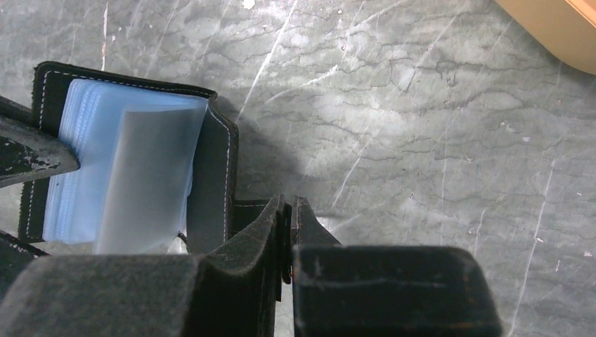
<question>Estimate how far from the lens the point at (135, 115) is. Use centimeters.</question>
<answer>14</answer>
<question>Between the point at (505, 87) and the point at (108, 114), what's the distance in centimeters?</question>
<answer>18</answer>
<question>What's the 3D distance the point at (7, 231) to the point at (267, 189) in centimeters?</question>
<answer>29</answer>
